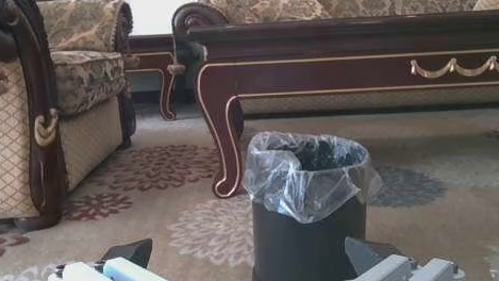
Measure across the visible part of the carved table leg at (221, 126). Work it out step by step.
Real size ~ 39.6 cm
Opposite edges: (211, 67), (233, 195)
Size in the image = sqrt((233 - 211)**2 + (195 - 67)**2) = 130 px
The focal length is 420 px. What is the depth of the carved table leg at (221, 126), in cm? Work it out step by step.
Distance = focal length * real size / size in the image = 420 * 39.6 / 130 = 127.9 cm
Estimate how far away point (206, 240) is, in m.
1.043
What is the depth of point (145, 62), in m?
2.426
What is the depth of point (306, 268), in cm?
72.6
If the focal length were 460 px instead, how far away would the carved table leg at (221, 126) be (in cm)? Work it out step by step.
Distance = focal length * real size / size in the image = 460 * 39.6 / 130 = 140.1 cm
